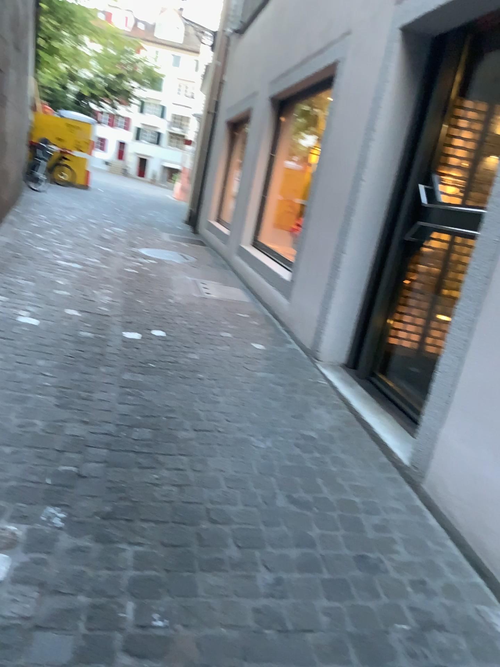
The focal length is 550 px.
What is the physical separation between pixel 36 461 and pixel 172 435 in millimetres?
597

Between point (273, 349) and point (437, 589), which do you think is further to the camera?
point (273, 349)

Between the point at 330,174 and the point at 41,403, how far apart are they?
2.68 metres

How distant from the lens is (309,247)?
4316 mm

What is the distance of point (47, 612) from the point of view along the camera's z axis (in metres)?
1.44

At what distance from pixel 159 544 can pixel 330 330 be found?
85.7 inches

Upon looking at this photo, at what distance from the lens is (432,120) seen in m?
3.20

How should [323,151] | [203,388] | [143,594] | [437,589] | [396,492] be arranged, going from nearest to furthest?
1. [143,594]
2. [437,589]
3. [396,492]
4. [203,388]
5. [323,151]

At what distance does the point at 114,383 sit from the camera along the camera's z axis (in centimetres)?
289

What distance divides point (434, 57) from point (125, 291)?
3019 mm

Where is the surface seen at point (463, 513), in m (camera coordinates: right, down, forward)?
(0.78, 0.68, 2.01)

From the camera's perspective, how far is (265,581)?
167 cm

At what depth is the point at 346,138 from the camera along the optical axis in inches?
151

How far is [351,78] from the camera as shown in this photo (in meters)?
3.92

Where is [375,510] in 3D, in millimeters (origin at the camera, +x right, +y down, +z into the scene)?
(489, 716, 2145)

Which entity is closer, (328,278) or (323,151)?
(328,278)

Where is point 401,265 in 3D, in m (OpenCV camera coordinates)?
(0.92, -0.36, 3.33)

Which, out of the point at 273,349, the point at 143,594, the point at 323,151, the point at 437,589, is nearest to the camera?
the point at 143,594

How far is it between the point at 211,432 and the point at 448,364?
1.08 m

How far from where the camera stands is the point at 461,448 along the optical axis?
6.83 feet

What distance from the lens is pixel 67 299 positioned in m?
4.22

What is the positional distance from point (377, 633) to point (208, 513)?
67 cm

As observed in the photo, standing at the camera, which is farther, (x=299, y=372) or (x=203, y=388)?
(x=299, y=372)
